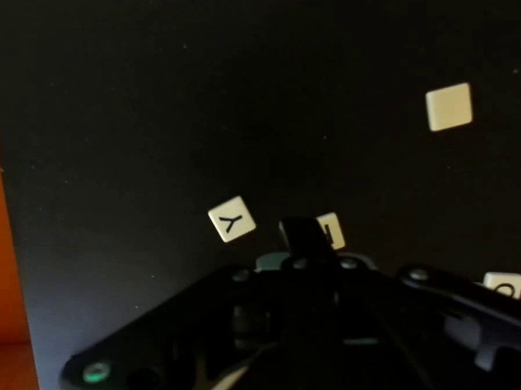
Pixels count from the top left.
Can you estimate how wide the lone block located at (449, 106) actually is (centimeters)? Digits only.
2.1
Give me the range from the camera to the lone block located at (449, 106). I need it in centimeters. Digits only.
20.4
